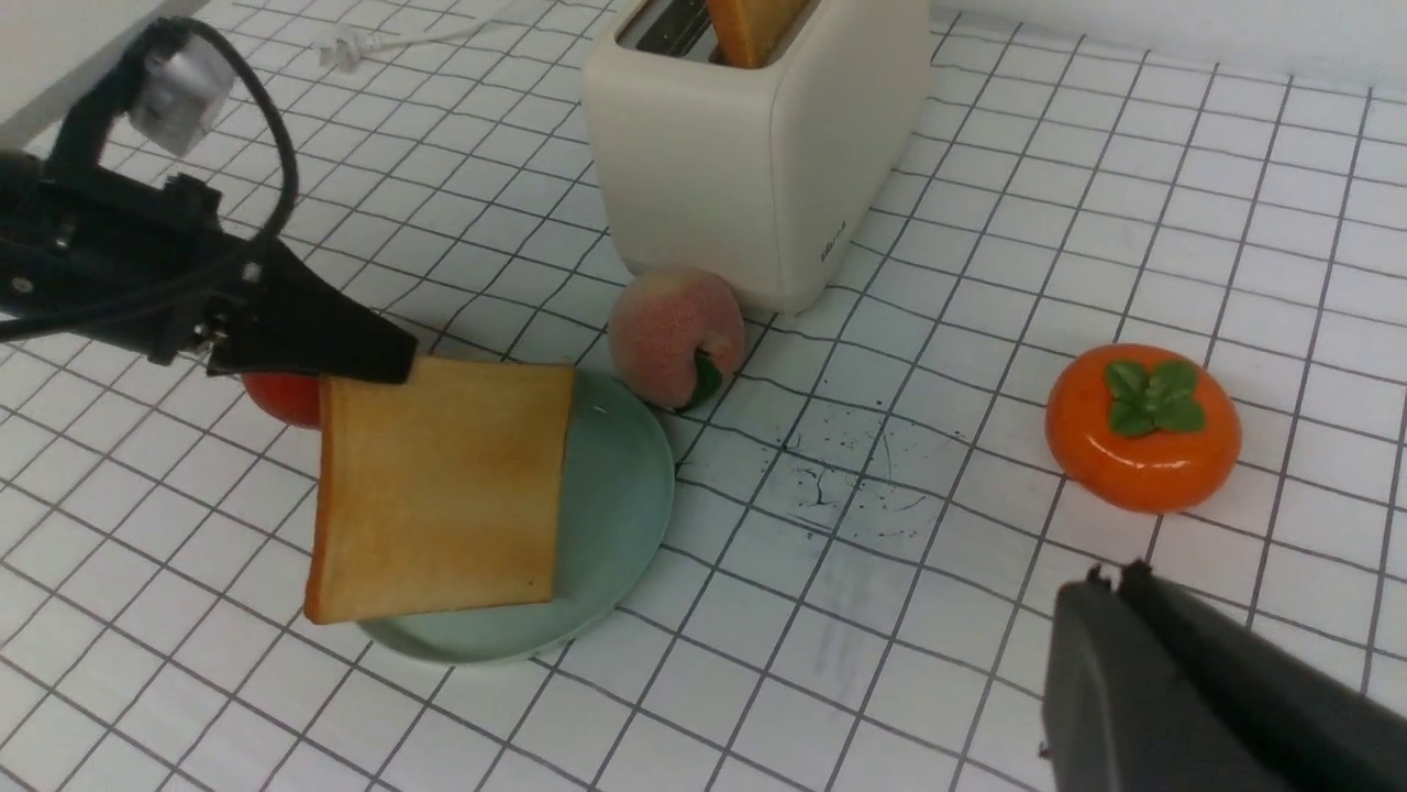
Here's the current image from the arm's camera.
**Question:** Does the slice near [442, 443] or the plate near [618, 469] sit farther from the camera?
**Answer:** The plate.

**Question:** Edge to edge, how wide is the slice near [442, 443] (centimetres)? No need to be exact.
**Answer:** Approx. 11 centimeters.

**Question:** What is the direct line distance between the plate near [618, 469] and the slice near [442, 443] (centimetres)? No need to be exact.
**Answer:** Approx. 12 centimeters.

